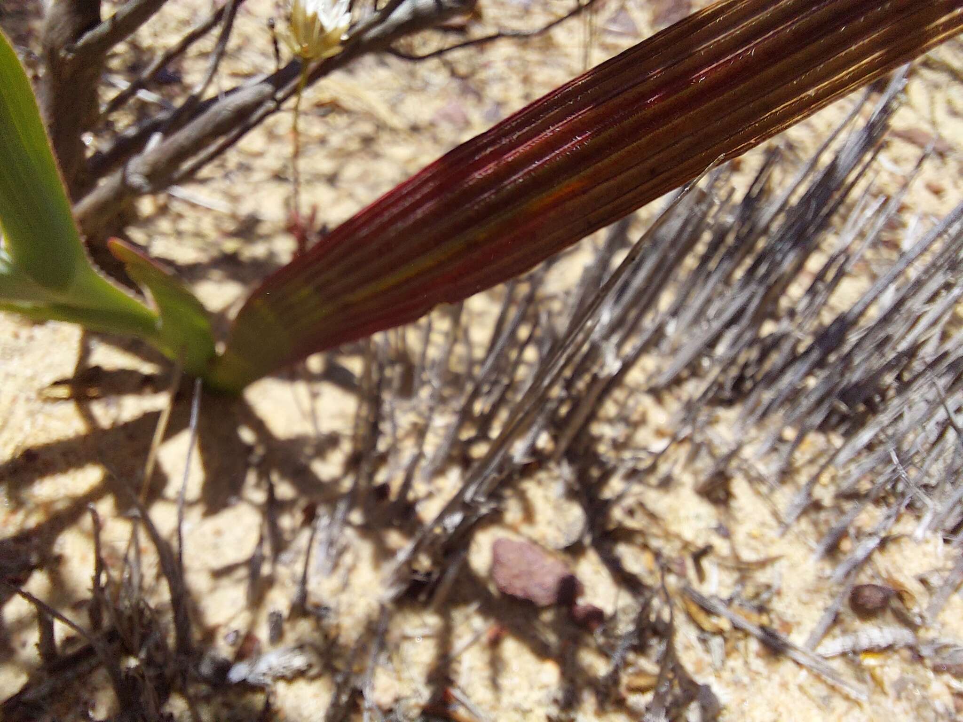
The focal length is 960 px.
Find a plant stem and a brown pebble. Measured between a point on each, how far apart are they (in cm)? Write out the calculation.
Plant stem: pixel (296, 145), depth: about 13.0 cm
Brown pebble: pixel (532, 574), depth: about 14.7 cm
Offset across the image: about 7.0 cm
Depth offset = 14.7 - 13.0 = 1.7 cm
Total distance = sqrt(offset across the image^2 + depth offset^2) = sqrt(7.0^2 + 1.7^2) = 7.2 cm
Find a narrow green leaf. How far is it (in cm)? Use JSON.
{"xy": [171, 309], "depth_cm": 13.3}
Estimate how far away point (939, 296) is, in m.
0.15
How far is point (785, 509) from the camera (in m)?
0.16
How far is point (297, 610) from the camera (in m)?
0.14
